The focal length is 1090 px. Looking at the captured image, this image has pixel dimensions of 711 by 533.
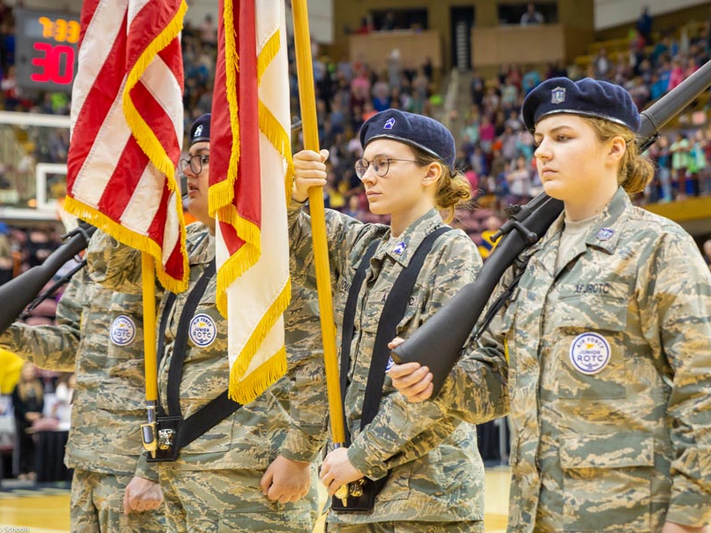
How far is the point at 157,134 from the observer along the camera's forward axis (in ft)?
14.1

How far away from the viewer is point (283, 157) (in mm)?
3591

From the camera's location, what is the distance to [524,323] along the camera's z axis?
107 inches

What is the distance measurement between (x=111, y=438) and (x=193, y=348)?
33.7 inches

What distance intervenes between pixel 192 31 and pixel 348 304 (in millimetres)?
23746

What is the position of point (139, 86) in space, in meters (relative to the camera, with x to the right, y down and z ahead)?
(-0.84, -0.70, 4.28)

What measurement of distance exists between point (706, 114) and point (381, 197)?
18.8 m

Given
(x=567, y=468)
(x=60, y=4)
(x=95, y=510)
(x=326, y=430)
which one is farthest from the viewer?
(x=60, y=4)

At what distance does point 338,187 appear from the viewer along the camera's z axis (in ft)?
74.5

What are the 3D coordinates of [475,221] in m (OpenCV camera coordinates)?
(2.19, -0.81, 19.89)

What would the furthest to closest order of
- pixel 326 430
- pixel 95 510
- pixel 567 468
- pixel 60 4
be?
pixel 60 4 → pixel 95 510 → pixel 326 430 → pixel 567 468

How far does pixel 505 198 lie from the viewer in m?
20.2

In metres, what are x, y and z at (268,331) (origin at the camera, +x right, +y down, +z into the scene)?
(-0.28, 0.21, 3.53)

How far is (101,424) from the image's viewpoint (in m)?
4.56

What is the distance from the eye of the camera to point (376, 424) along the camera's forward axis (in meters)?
3.09

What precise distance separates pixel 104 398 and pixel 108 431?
14cm

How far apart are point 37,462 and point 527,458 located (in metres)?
9.80

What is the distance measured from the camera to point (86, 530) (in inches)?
176

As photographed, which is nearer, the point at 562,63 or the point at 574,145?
the point at 574,145

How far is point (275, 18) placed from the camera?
11.7 ft

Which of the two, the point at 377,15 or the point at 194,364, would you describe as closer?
the point at 194,364

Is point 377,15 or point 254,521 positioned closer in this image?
point 254,521

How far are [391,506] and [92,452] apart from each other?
5.97ft
